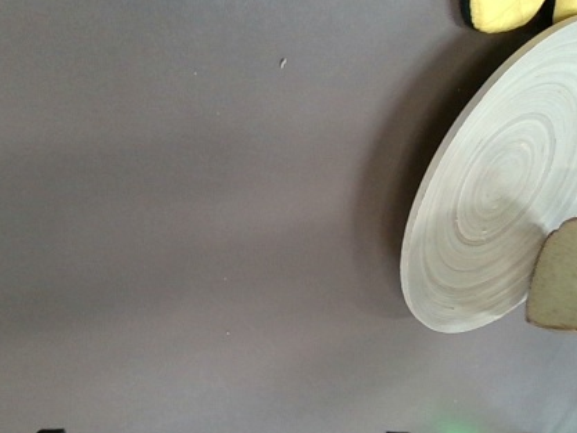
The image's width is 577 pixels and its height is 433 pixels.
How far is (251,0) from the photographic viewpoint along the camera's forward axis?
307mm

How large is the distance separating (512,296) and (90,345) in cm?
45.4

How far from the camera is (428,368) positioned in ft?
2.061

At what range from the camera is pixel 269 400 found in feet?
1.576

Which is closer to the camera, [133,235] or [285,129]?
[133,235]

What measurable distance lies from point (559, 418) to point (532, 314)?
0.591 m

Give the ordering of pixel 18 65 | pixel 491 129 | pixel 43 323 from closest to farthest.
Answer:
1. pixel 18 65
2. pixel 43 323
3. pixel 491 129

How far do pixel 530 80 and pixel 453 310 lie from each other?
0.744 ft

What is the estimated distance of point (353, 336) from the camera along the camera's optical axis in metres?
0.511

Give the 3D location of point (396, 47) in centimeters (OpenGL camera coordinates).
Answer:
(7.3, 11.5, -38.3)

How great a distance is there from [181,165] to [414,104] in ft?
0.626

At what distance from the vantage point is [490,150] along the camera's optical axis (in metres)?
0.470

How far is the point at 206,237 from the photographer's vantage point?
360mm

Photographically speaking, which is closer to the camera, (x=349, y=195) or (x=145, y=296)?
(x=145, y=296)

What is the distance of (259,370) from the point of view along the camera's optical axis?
45.3cm

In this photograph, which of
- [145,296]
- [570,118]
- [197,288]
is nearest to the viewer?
[145,296]

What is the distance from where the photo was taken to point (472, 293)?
554 millimetres

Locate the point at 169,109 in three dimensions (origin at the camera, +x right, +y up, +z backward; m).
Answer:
(-0.068, 0.060, -0.306)

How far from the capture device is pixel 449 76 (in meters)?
0.426

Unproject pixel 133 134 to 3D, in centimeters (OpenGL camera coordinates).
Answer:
(-8.7, 4.5, -29.9)

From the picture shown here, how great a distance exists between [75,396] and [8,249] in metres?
0.127

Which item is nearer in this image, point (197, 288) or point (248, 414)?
point (197, 288)

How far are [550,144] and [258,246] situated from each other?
0.311 meters
